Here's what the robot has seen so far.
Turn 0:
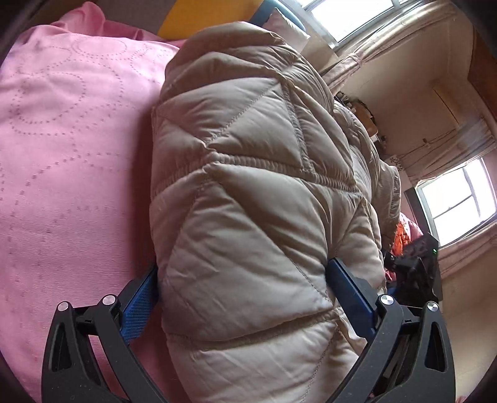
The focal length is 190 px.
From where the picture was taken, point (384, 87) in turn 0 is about 172.5 cm away.
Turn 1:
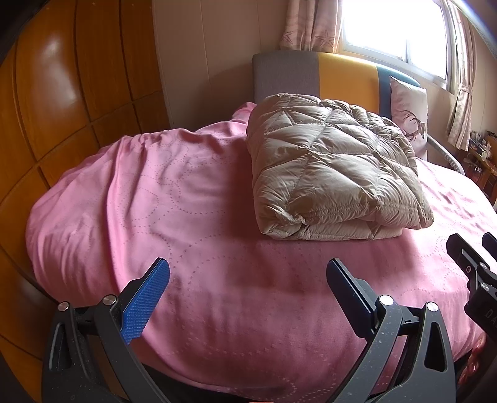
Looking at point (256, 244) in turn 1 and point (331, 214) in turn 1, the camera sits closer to point (331, 214) in turn 1.
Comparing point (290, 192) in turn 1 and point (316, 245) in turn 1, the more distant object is point (316, 245) in turn 1.
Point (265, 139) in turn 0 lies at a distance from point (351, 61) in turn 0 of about 192.4 cm.
